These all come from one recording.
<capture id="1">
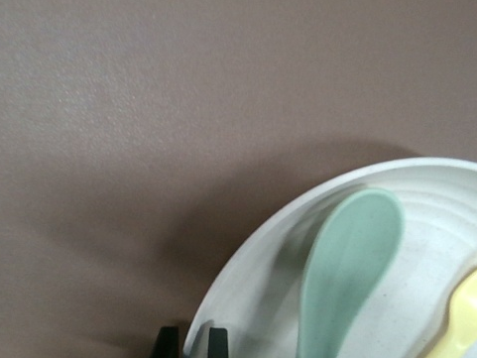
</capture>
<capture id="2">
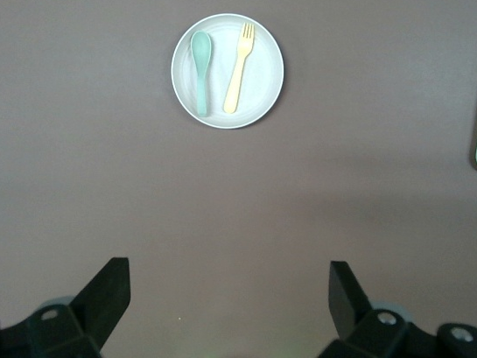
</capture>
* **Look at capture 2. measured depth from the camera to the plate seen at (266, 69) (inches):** 24.2
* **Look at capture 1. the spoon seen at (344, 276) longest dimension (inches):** 3.0
